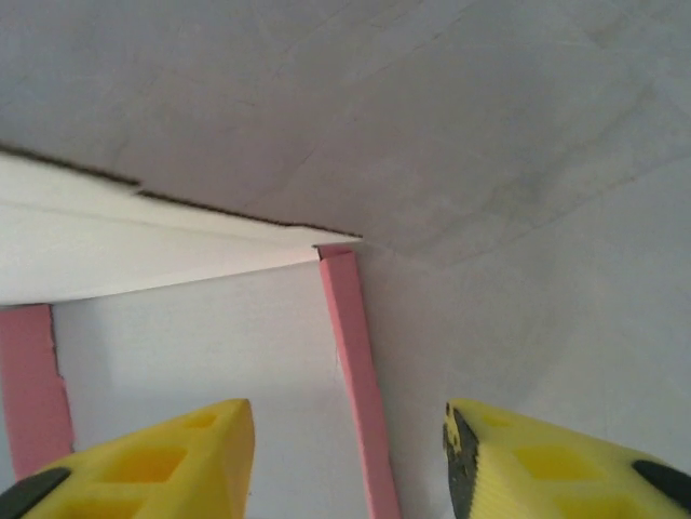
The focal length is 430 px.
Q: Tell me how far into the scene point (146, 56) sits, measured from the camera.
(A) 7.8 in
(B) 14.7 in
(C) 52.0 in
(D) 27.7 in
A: A
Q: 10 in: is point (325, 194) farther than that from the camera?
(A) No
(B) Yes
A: A
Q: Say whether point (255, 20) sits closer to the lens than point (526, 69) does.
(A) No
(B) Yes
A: A
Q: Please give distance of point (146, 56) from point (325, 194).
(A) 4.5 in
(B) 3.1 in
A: A
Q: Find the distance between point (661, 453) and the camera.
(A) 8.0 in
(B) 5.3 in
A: B
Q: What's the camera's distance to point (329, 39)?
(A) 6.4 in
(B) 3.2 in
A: A
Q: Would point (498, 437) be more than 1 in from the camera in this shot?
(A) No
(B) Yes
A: B
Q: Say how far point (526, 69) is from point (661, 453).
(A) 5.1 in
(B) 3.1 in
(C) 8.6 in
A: A
